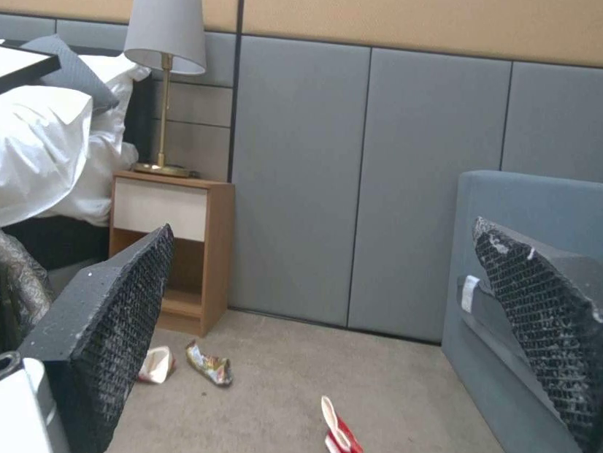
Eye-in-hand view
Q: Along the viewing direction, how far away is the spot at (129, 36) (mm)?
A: ~1331 mm
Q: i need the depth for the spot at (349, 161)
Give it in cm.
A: ~145.0 cm
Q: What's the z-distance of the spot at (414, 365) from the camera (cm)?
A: ~121.2 cm
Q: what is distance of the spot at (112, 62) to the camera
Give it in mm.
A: ~1454 mm
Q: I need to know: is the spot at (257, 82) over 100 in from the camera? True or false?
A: false
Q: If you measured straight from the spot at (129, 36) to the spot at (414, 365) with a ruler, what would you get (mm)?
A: ~1385 mm
